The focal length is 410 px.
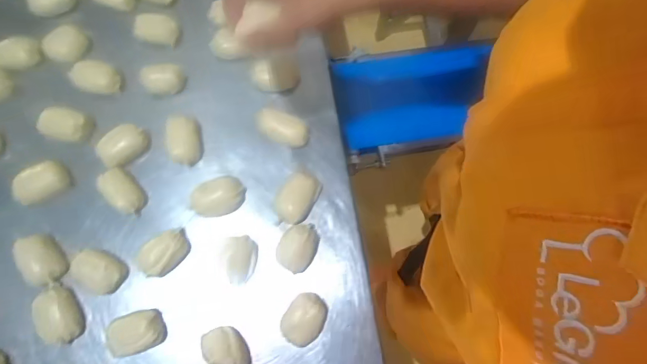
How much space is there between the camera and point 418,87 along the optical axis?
68.3 cm

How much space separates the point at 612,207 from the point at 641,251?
0.066ft

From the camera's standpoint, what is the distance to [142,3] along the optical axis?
59.4 centimetres

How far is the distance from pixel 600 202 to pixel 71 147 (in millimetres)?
594

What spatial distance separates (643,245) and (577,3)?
14.0 cm

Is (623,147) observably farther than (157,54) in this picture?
No

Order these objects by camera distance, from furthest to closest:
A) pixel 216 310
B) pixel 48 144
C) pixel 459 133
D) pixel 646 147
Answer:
pixel 459 133, pixel 48 144, pixel 216 310, pixel 646 147

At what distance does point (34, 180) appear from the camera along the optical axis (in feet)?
1.693

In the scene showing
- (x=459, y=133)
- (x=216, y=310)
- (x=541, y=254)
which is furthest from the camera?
(x=459, y=133)

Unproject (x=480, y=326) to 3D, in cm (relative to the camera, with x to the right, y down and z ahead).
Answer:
(9.0, 8.3, 23.4)

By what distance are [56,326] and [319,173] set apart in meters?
0.354

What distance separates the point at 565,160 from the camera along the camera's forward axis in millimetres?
191

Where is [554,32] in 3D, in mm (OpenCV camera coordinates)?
(129, -84, 228)

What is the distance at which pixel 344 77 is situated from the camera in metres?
0.674

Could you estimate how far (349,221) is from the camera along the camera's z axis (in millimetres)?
533

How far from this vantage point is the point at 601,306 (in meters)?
0.170

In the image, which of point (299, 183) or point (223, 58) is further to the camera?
point (223, 58)

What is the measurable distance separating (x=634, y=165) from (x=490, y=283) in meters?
0.095

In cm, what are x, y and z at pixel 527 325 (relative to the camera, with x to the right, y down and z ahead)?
(10.0, 7.0, 20.0)

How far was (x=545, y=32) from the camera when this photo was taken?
0.774 ft

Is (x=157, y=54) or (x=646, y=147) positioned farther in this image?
(x=157, y=54)

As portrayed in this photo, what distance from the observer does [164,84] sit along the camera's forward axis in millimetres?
560

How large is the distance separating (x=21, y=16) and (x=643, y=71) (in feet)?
2.502
